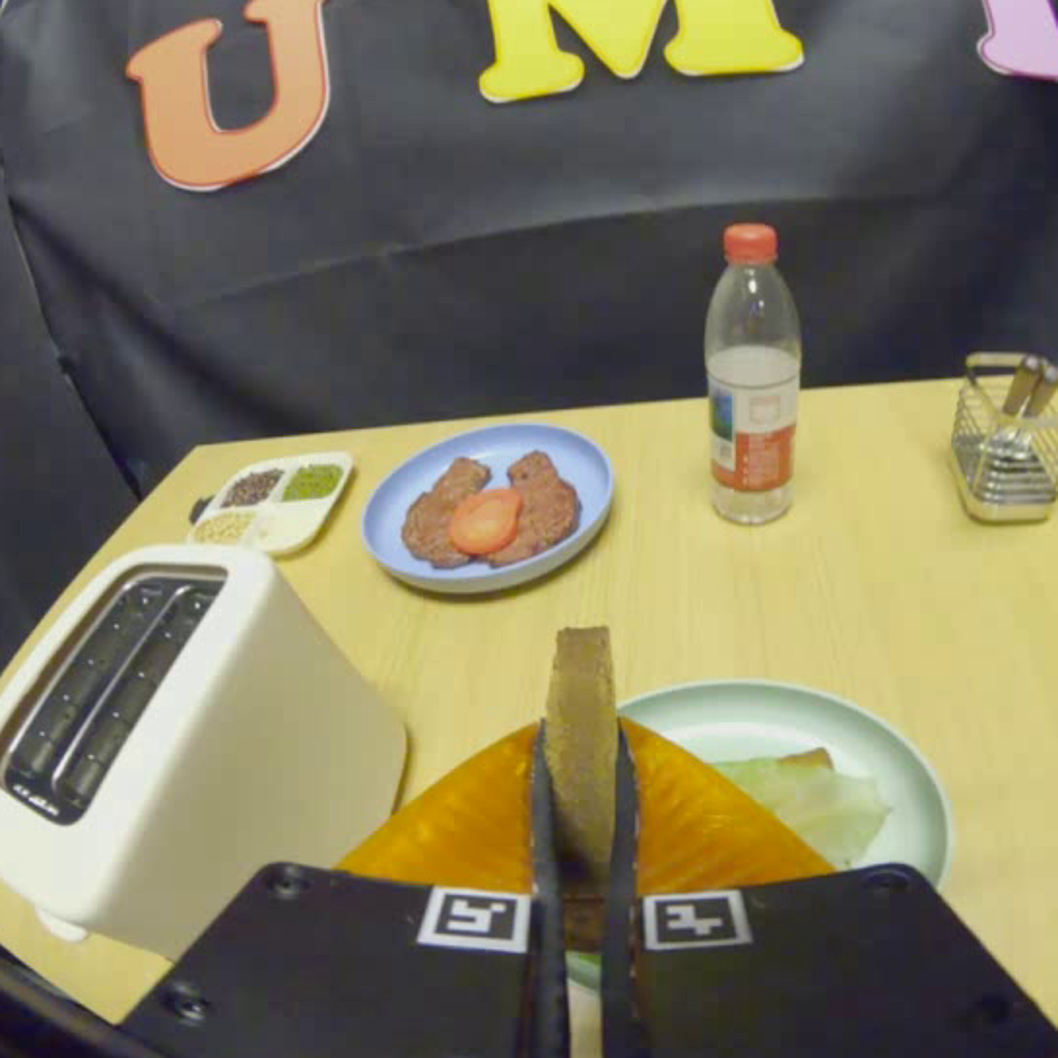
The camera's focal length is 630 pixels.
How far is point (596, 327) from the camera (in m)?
0.733
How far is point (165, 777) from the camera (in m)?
0.128
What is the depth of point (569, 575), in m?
0.432
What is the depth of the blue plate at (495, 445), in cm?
52.3
